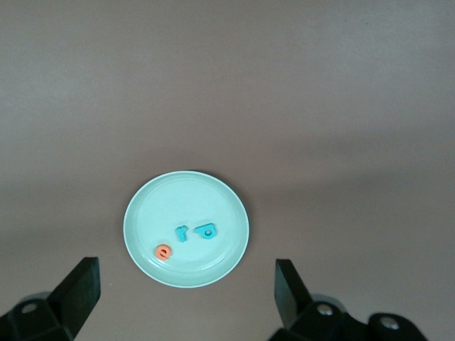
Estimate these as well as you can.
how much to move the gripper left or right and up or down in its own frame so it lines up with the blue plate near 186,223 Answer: Left 2.4 cm, down 8.6 cm
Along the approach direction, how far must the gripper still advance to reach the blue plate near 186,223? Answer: ~31.9 cm
